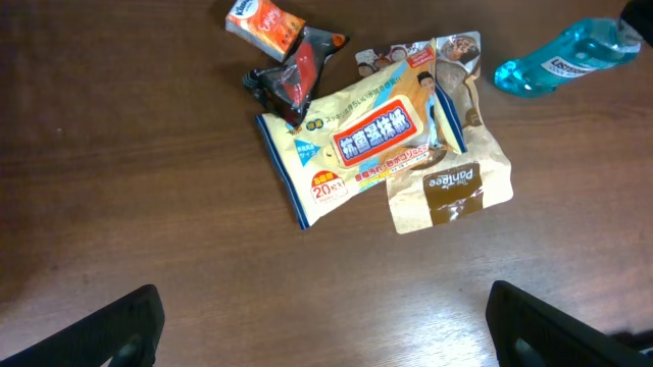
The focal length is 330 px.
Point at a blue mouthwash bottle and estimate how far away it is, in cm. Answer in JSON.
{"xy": [597, 45], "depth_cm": 32.8}
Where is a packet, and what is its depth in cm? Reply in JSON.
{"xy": [268, 27], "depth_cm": 35.8}
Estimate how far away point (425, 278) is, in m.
0.41
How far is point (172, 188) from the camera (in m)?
0.36
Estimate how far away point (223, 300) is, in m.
0.36
